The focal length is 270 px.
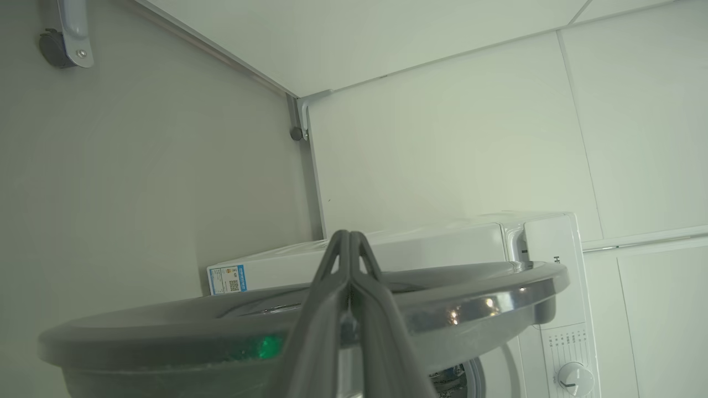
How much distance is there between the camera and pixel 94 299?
0.425m

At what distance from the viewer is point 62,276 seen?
1.328 feet

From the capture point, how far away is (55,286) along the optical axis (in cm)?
39.4

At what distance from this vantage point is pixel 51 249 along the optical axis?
40.2 cm

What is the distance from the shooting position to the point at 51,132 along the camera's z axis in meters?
0.397

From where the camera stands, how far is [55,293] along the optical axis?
391 mm
